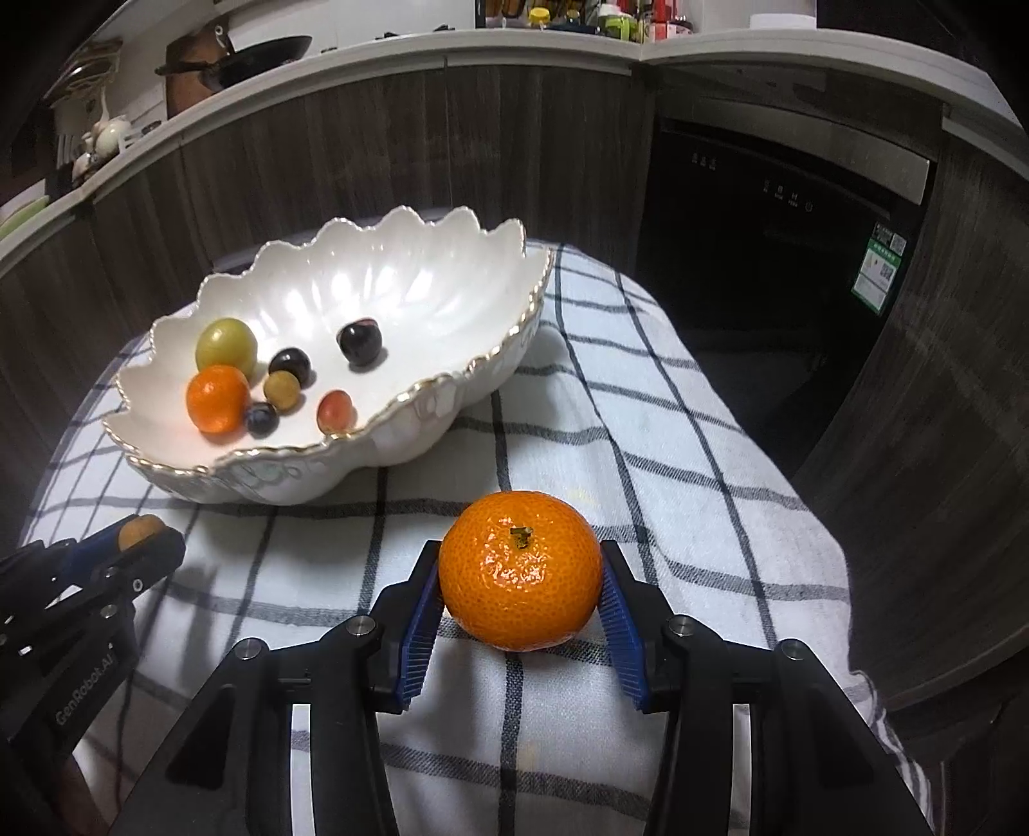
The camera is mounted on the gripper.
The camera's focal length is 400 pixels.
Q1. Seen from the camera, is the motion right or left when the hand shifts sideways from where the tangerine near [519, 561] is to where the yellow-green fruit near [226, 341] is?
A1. left

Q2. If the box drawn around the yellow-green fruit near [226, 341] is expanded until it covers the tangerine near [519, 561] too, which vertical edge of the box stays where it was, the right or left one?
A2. left

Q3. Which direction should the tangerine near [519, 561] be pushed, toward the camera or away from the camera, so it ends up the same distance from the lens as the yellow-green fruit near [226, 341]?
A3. away from the camera

